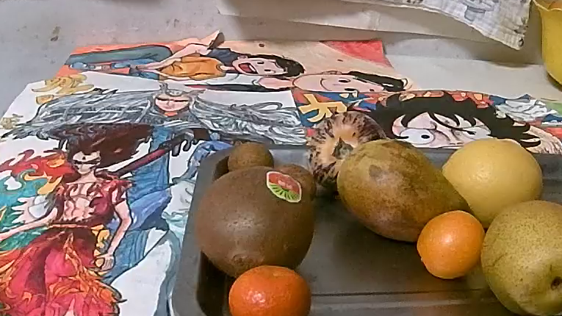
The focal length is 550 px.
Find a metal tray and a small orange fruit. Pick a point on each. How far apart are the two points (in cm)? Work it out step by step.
Metal tray: at (375, 297), depth ≈ 26.3 cm
Small orange fruit: at (268, 297), depth ≈ 21.9 cm
Gap across the image ≈ 4.8 cm
Depth gap = 26.3 − 21.9 = 4.4 cm
Distance = √(gap across the image² + depth gap²) = √(4.8² + 4.4²) = 6.5 cm
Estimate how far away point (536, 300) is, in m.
0.217
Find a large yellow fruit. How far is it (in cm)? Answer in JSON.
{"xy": [493, 172], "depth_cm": 30.1}
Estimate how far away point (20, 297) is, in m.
0.246
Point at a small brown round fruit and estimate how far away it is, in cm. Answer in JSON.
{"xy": [244, 152], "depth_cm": 35.3}
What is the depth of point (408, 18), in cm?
64.4
